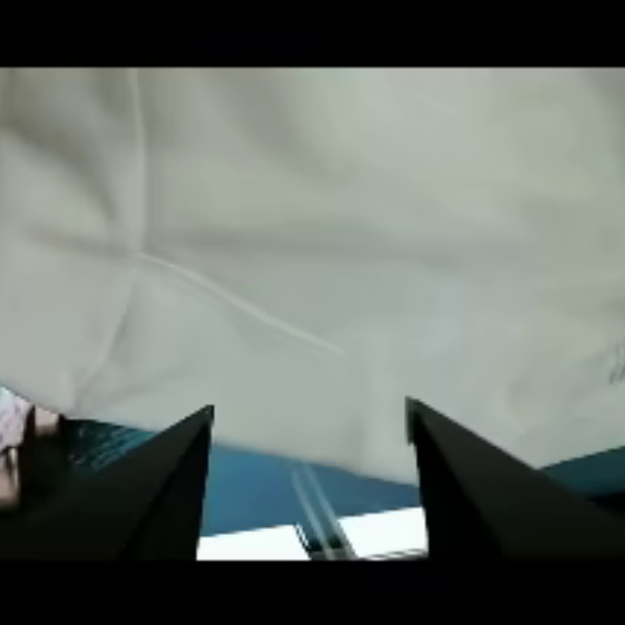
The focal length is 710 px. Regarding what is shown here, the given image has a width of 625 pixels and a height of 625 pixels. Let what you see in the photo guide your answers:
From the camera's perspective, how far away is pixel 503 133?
28.6 cm

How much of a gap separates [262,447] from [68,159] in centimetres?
13.3

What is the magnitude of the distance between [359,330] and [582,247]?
104 mm

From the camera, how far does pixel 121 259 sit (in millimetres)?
259

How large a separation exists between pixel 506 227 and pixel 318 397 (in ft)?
0.34

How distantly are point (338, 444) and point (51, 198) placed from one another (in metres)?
0.15

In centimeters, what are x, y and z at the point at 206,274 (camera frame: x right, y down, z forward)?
(-4.0, -1.5, 26.8)

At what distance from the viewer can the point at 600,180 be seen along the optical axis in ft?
0.99

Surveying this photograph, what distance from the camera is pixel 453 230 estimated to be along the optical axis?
11.37 inches

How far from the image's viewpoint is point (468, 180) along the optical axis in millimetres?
286

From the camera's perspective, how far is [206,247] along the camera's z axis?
0.27 metres

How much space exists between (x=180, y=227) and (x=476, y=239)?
0.12 meters

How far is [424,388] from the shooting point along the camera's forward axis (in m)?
0.30

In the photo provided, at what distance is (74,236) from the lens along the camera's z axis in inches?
9.93

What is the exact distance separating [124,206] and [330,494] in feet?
0.48

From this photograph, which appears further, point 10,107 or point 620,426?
point 620,426

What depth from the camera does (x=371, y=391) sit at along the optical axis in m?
0.29

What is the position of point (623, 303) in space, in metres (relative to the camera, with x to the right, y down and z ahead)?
(0.137, -0.004, 0.316)

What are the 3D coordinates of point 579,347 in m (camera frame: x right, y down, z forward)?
(0.118, 0.016, 0.316)
